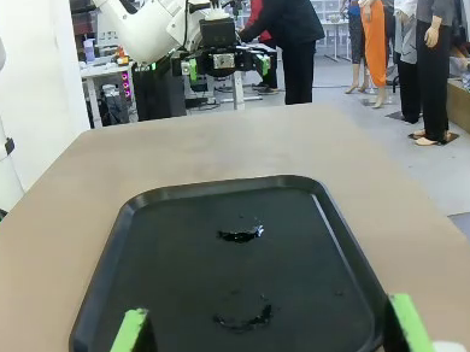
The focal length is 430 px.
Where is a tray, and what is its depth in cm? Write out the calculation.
Location: (285, 301)
Edges: (86, 296), (369, 266)
Size in pixels = √((369 − 86)² + (296 − 266)²) = 285 px
Actual size ≈ 26.5 cm
Distance = focal length × actual size ÷ size in pixels = 430 × 26.5 ÷ 285 = 40.0 cm
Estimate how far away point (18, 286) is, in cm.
42.0
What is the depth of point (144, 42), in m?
0.722
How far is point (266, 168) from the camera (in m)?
0.658
